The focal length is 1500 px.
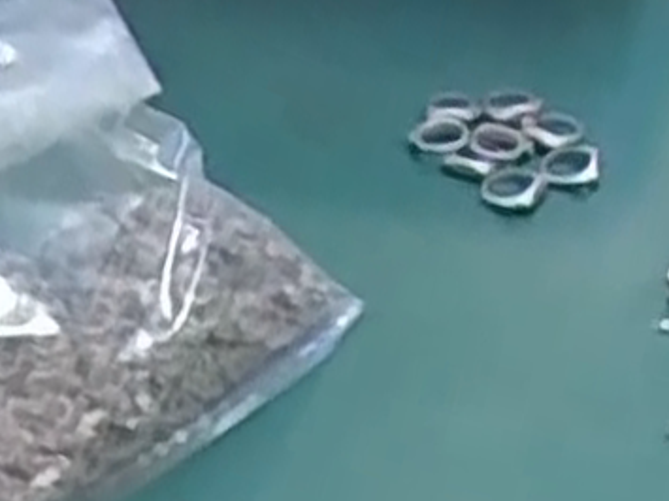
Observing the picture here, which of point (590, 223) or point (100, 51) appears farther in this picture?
point (590, 223)

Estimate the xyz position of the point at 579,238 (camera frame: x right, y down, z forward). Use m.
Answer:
(0.087, -0.004, 0.531)

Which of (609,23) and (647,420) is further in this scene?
(609,23)

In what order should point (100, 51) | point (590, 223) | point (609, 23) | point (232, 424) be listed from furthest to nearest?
point (609, 23), point (590, 223), point (232, 424), point (100, 51)

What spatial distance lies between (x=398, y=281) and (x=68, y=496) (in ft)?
0.466

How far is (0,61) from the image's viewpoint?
409mm

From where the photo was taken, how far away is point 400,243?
53.3 centimetres

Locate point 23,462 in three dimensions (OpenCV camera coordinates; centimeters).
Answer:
(-9.1, 6.2, 43.6)

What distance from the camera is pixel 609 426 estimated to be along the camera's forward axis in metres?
0.464

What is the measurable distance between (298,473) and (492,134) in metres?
0.177

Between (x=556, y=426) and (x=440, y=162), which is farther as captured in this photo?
(x=440, y=162)

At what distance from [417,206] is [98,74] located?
0.162 meters

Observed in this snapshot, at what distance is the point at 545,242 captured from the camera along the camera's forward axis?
1.743 ft

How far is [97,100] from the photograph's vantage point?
0.434 m

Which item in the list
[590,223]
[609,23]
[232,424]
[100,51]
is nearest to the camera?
[100,51]

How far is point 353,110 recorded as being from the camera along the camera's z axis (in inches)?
23.46

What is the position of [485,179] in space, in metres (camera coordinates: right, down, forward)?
(0.056, -0.026, 0.556)

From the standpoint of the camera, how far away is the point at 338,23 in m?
0.619

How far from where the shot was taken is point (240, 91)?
0.597 meters

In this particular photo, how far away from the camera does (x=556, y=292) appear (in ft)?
1.671

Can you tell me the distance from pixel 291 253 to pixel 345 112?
0.399ft

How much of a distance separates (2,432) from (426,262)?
16.4cm

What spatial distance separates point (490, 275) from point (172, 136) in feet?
0.422
